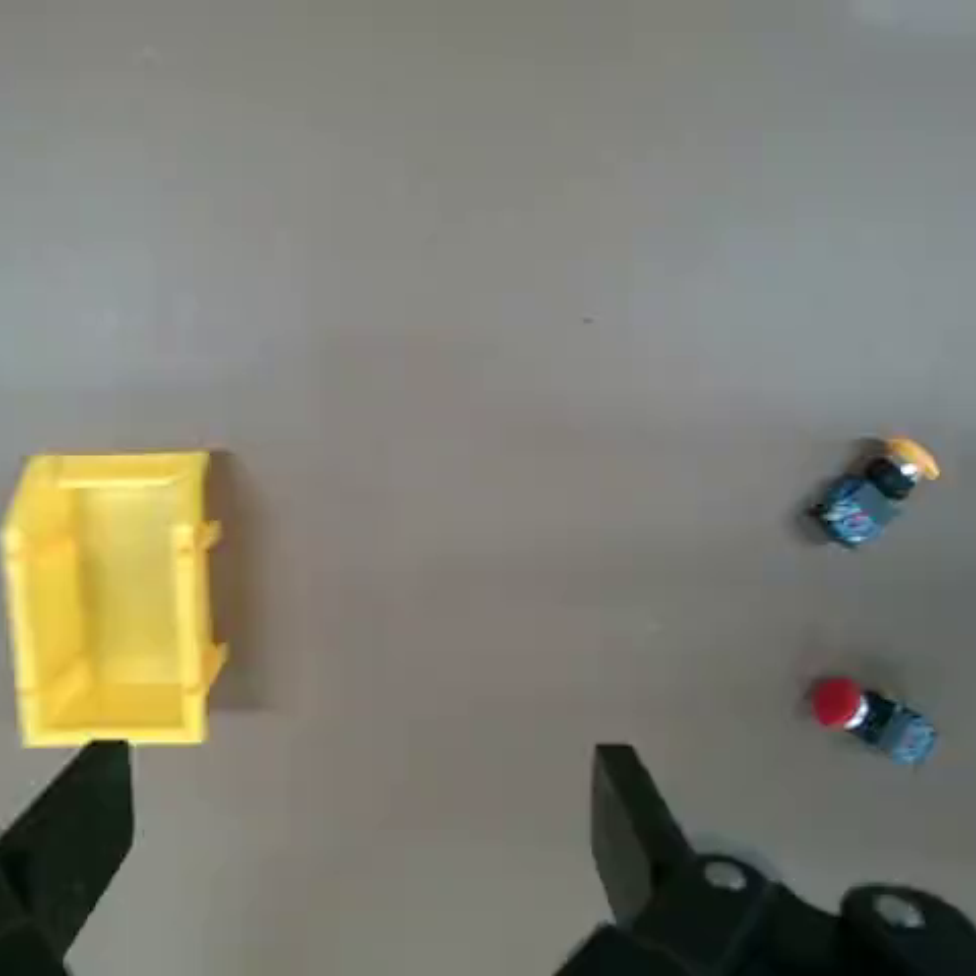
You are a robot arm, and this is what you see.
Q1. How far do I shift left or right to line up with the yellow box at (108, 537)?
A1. 20.6 cm to the left

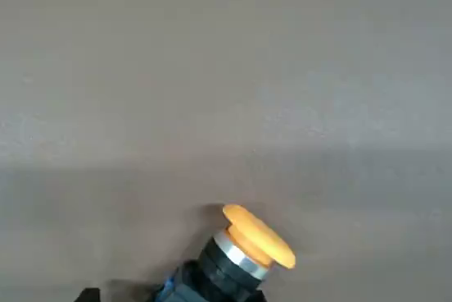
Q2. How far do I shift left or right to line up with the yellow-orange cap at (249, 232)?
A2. 3.1 cm to the right

